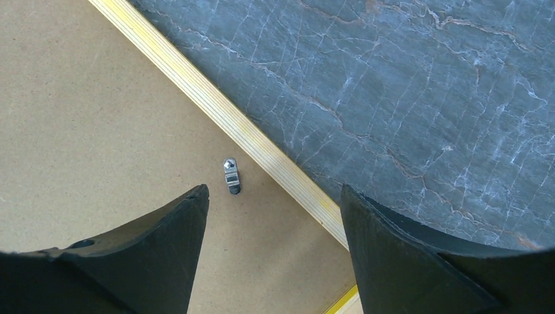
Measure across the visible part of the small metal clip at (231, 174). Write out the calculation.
Real size ≈ 2.3 cm
Edges: (229, 158), (234, 194)
Size in the image = √((234 − 229)² + (194 − 158)²) = 36 px
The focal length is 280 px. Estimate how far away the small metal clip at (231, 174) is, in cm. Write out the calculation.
Depth = focal length × real size ÷ size in the image = 280 × 2.3 ÷ 36 = 17.9 cm
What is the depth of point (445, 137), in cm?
18.7
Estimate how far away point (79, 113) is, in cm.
17.4
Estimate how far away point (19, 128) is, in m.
0.174
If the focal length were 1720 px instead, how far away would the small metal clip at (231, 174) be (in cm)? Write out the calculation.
Depth = focal length × real size ÷ size in the image = 1720 × 2.3 ÷ 36 = 109.9 cm
